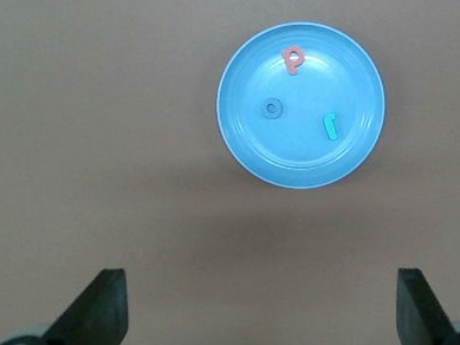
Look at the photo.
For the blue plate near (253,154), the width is 7.8 inches.
